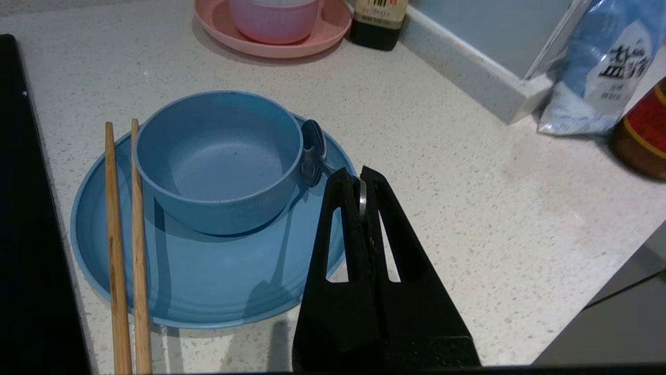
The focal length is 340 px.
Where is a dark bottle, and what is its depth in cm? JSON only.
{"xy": [377, 23], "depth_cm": 39.7}
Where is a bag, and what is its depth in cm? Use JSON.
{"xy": [599, 73], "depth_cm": 32.6}
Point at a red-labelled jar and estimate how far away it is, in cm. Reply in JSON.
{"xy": [642, 130], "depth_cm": 33.0}
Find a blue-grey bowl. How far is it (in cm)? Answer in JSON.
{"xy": [218, 161], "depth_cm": 27.0}
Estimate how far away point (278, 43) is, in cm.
38.0
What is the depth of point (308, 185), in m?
0.258
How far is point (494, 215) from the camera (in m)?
0.288
